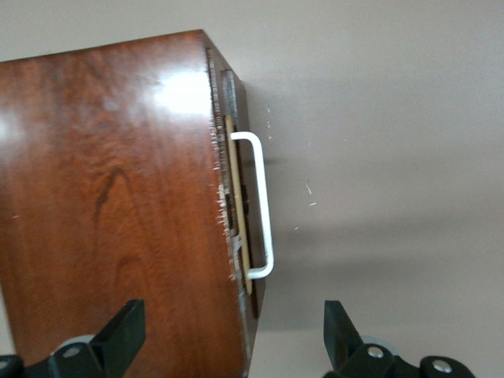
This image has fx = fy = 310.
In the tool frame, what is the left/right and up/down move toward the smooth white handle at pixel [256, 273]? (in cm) Move 1.2 cm right and 4.6 cm down.
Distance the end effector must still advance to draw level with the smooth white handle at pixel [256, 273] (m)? 0.180 m along the approach axis.
